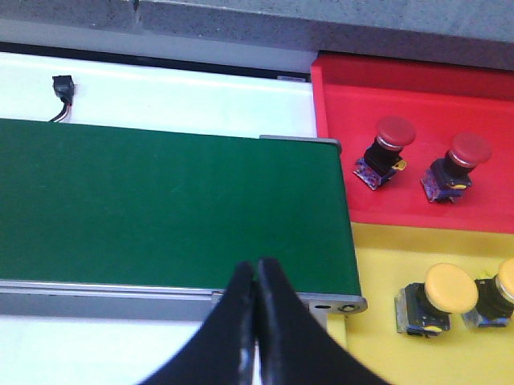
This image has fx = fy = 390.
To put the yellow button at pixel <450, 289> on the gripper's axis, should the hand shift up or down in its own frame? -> down
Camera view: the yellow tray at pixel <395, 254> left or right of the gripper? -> right
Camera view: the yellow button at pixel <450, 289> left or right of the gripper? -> right
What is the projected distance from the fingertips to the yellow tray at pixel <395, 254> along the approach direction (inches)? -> 9.4 inches
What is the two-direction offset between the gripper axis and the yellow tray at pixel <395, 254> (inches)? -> 5.2 inches to the right, 5.1 inches down
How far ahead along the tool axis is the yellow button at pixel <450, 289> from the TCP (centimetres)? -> 14.5 centimetres
